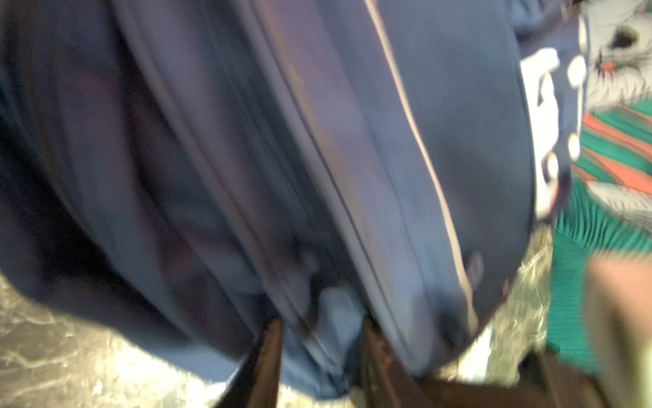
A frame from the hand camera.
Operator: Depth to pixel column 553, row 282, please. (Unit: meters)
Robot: 0.535 m
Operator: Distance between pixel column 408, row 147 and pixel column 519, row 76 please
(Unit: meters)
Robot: 0.117 m
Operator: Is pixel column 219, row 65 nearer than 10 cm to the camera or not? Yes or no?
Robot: yes
